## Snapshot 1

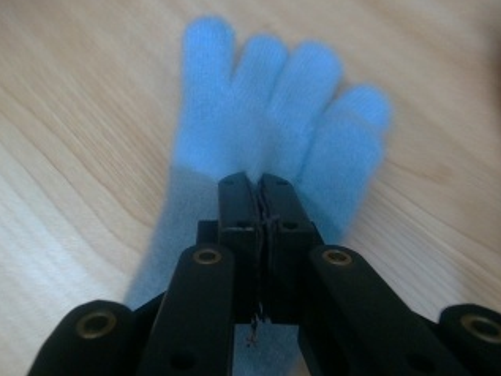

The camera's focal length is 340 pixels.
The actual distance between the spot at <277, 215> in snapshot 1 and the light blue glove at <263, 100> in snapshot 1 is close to 0.061 metres.
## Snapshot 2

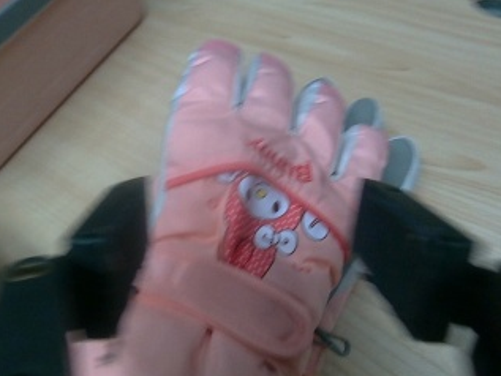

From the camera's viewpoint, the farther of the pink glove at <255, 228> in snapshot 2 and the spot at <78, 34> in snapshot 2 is the spot at <78, 34> in snapshot 2.
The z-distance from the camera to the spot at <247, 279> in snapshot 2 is 0.123 metres.
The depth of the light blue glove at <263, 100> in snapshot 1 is 0.129 metres.
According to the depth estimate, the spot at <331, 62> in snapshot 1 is 0.133 metres from the camera.
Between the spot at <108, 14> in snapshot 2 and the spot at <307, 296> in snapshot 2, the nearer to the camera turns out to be the spot at <307, 296> in snapshot 2.
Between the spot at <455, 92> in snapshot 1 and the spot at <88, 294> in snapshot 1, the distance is 0.167 metres.
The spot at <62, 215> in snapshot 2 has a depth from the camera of 0.231 metres.
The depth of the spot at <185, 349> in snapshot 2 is 0.105 metres.
